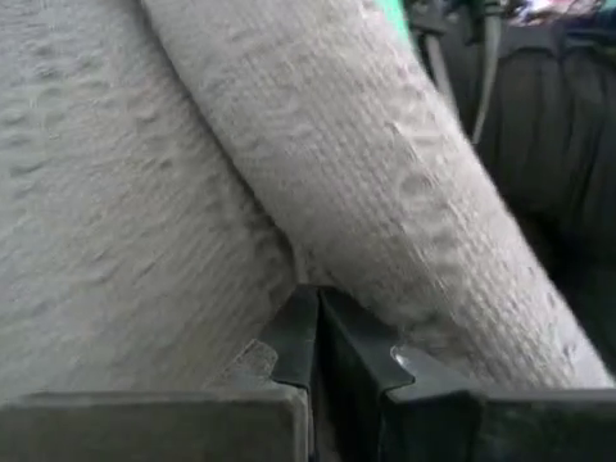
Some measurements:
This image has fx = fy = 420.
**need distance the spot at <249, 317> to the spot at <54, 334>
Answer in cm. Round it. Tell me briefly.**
Straight line: 5 cm.

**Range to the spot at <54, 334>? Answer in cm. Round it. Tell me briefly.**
About 10 cm.

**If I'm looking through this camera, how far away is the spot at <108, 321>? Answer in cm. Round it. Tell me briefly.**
Its depth is about 10 cm.

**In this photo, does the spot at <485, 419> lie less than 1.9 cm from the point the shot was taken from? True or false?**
false

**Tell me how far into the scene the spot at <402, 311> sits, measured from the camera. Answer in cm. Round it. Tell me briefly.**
Its depth is about 10 cm.

